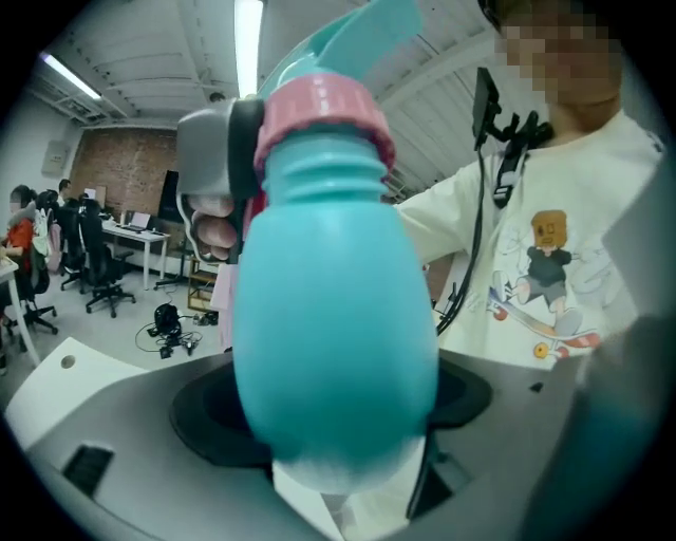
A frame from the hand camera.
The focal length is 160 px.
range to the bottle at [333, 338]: 5 centimetres.
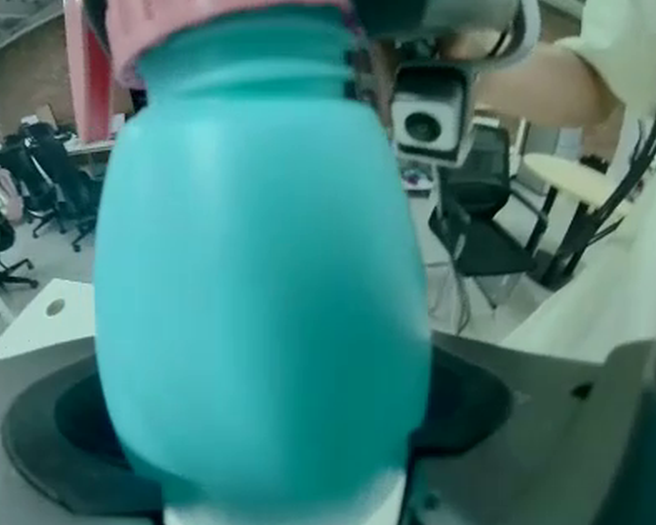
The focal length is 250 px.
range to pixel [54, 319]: 36 centimetres.
